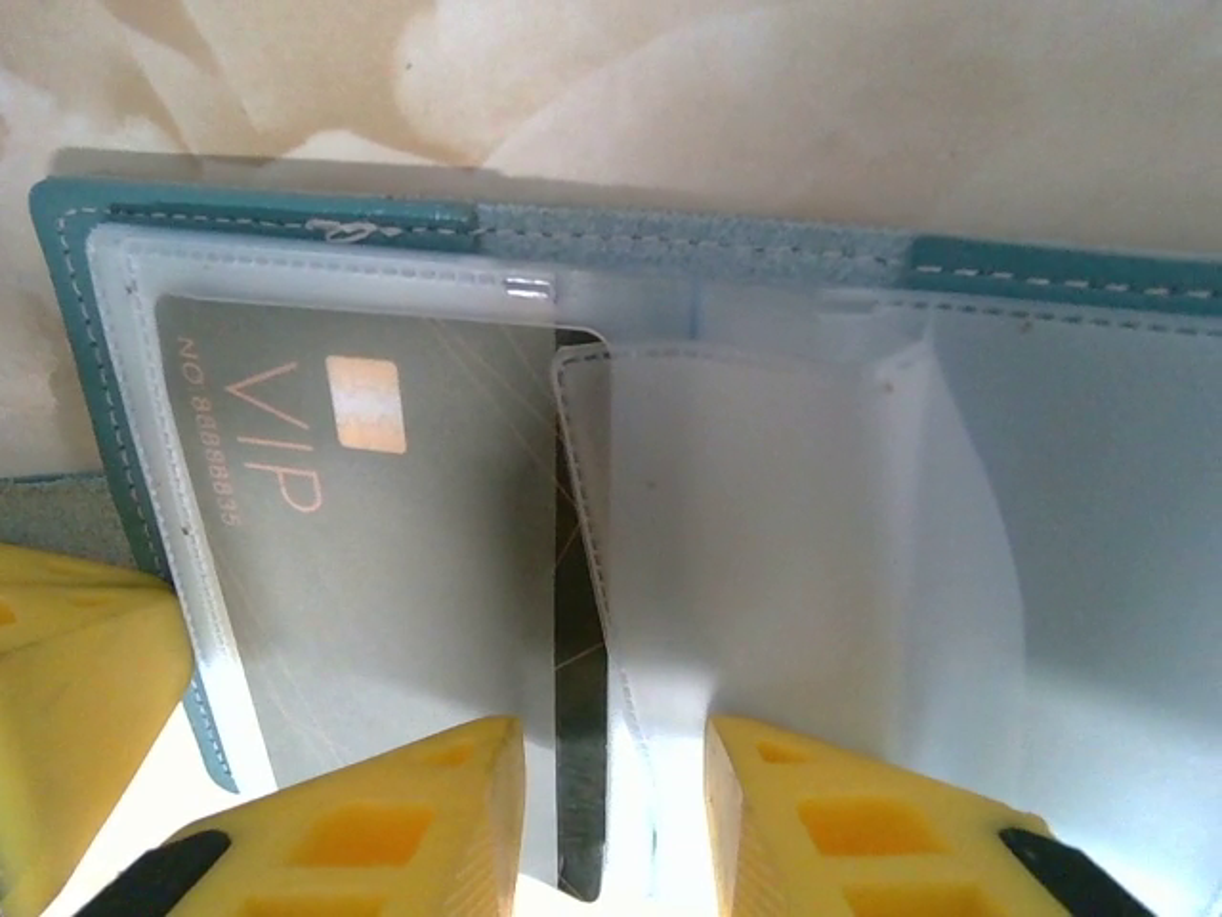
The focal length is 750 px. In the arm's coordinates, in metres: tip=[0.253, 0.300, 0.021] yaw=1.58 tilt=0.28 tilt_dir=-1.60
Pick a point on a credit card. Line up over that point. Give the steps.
Credit card: at (365, 575)
Going straight down, the gripper lands at: (624, 726)
Gap right in the image ~ -0.035 m
Gap up in the image ~ 0.017 m
Image right, in the arm's axes = (cos(yaw), sin(yaw)) = (cos(1.58), sin(1.58)) = (-0.009, 1.000)
Image up, in the arm's axes = (-sin(yaw), cos(yaw)) = (-1.000, -0.009)
Move = gap right * image right + gap up * image up = -0.035 * (-0.009, 1.000) + 0.017 * (-1.000, -0.009) = (-0.017, -0.035) m
Goal = tip + move = (0.253, 0.300) + (-0.017, -0.035) = (0.236, 0.265) m
Distance to move = sqrt((-0.017)**2 + (-0.035)**2) = 0.039 m
Already lined up (within 0.02 m)? 0.039 >= 0.02, so no
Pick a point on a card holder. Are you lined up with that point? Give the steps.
Card holder: at (1070, 277)
Going straight down, the gripper lands at: (624, 726)
Gap right in the image ~ 0.041 m
Gap up in the image ~ 0.058 m
Image right, in the arm's axes = (cos(yaw), sin(yaw)) = (cos(1.58), sin(1.58)) = (-0.009, 1.000)
Image up, in the arm's axes = (-sin(yaw), cos(yaw)) = (-1.000, -0.009)
Move = gap right * image right + gap up * image up = 0.041 * (-0.009, 1.000) + 0.058 * (-1.000, -0.009) = (-0.058, 0.040) m
Goal = tip + move = (0.253, 0.300) + (-0.058, 0.040) = (0.195, 0.340) m
Distance to move = sqrt((-0.058)**2 + 0.040**2) = 0.070 m
Lined up (within 0.02 m)? 0.070 >= 0.02, so no
